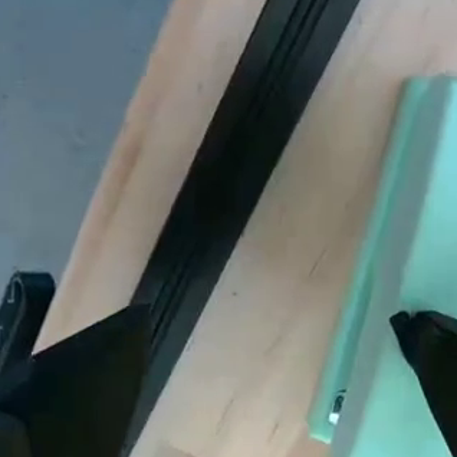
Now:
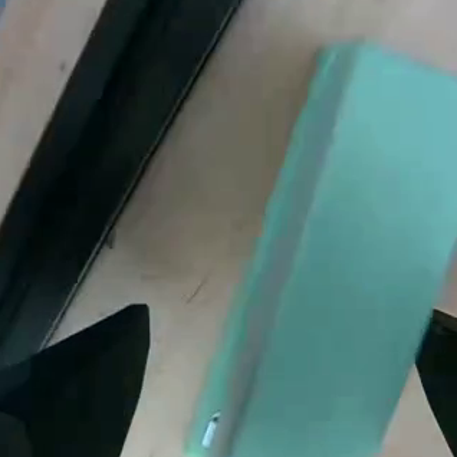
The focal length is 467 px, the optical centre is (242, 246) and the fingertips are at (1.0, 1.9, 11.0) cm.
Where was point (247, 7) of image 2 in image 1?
[335, 55]
